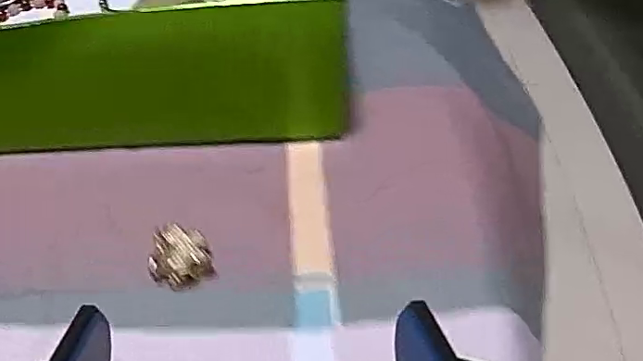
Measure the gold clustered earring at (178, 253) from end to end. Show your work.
True span ≈ 2.6 cm
Edges: (172, 223), (185, 289)
Apparent span = √((185 − 172)² + (289 − 223)²) = 67 px
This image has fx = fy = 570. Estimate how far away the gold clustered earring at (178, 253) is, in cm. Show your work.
Distance = focal length × true span ÷ apparent span = 570 × 2.6 ÷ 67 = 22.1 cm
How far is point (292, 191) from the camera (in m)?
0.240
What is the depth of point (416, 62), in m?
0.290
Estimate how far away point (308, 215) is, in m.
0.231
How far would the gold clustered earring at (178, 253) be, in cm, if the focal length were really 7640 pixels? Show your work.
Distance = focal length × true span ÷ apparent span = 7640 × 2.6 ÷ 67 = 296.5 cm
